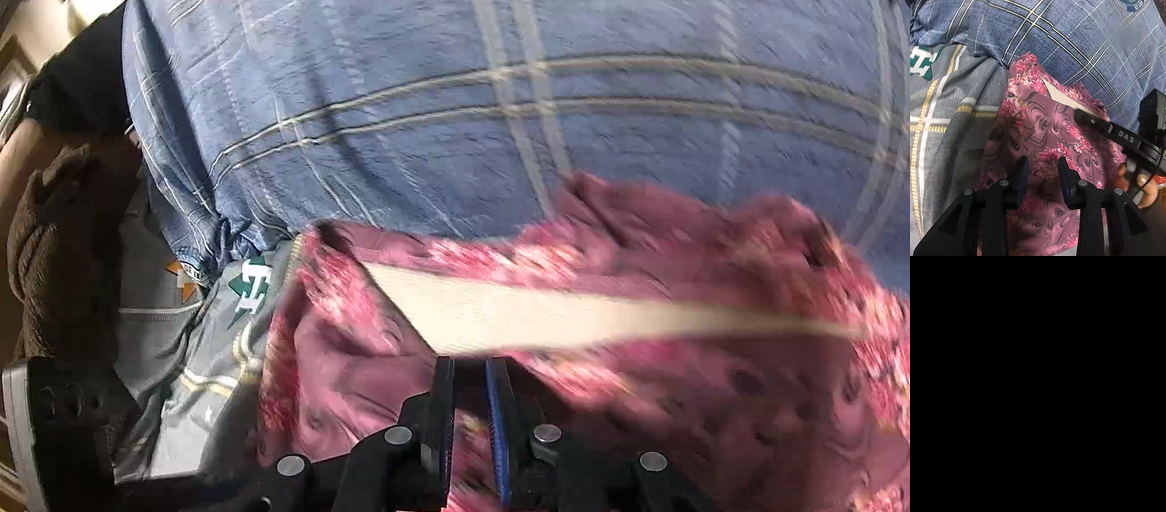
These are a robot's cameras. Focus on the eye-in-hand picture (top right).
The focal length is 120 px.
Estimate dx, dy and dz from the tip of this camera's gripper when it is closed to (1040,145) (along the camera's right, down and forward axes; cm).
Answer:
(-0.6, -1.7, 0.9)

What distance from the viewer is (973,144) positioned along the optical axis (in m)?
0.107

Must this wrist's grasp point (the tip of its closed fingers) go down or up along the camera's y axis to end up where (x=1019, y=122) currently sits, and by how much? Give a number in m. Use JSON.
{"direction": "up", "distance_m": 0.043}

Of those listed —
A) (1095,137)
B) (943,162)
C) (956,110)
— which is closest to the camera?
(943,162)

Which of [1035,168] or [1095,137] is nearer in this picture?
[1035,168]

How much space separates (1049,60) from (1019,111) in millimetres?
126

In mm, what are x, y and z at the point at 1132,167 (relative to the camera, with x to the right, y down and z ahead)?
(119, 49, 112)

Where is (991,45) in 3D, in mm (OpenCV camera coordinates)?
(-76, -130, 149)

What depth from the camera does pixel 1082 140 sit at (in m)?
0.169

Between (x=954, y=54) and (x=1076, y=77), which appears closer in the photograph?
(x=954, y=54)

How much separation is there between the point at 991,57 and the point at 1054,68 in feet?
0.383

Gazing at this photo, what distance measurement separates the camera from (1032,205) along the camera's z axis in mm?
107

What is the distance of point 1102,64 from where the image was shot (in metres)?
0.208

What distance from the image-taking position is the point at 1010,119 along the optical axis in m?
0.130

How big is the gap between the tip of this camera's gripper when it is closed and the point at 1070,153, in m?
0.040

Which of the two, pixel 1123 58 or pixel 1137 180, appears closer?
pixel 1137 180

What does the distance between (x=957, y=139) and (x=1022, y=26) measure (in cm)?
18.2

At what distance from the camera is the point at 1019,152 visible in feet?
0.409

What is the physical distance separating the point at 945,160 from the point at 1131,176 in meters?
0.206

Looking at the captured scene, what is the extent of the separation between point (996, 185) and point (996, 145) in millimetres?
50

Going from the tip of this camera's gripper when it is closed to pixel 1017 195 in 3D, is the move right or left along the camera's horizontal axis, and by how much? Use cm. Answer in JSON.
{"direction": "left", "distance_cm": 2.2}

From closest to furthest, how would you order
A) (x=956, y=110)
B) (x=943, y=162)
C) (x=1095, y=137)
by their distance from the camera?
(x=943, y=162) → (x=956, y=110) → (x=1095, y=137)

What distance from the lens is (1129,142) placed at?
0.116 metres

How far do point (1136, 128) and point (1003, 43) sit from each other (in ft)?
1.729

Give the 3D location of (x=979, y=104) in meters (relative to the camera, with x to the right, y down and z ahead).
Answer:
(-0.069, -0.027, 0.129)

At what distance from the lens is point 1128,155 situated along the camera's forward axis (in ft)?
0.399

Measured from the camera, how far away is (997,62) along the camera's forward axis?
0.170m
